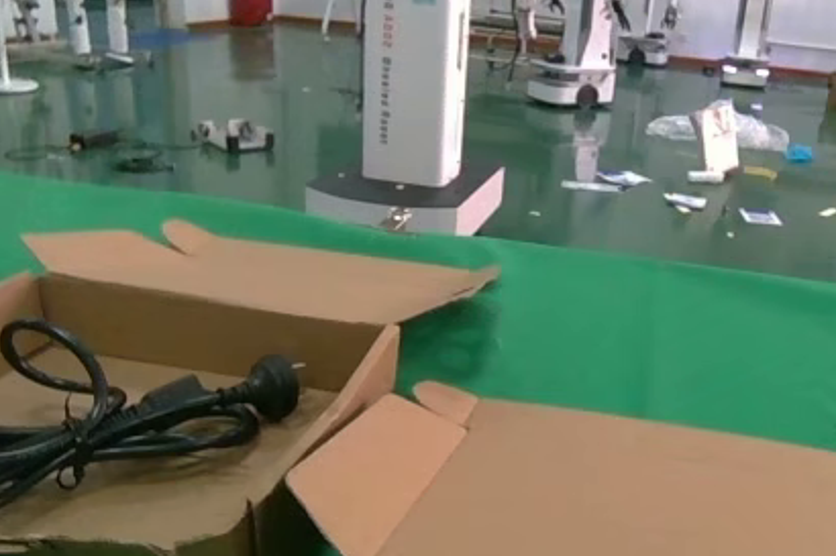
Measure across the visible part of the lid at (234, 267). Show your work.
Real span ≈ 30.9 cm
Opposite edges: (25, 236), (455, 300)
Span in the image = √((455 - 25)² + (300 - 236)²) = 435 px
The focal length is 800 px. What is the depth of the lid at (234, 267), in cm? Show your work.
Depth = focal length · real span / span in the image = 800 · 30.9 / 435 = 56.8 cm
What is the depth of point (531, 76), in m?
5.57
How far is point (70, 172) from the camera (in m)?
3.33
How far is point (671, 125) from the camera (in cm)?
497.6
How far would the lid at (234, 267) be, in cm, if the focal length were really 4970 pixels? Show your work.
Depth = focal length · real span / span in the image = 4970 · 30.9 / 435 = 353.0 cm
